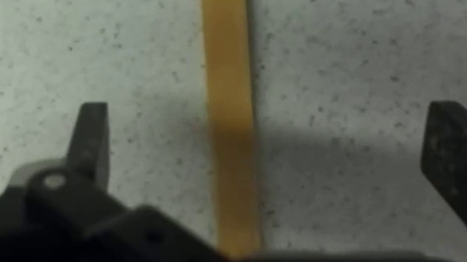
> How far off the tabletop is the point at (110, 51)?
around 0 mm
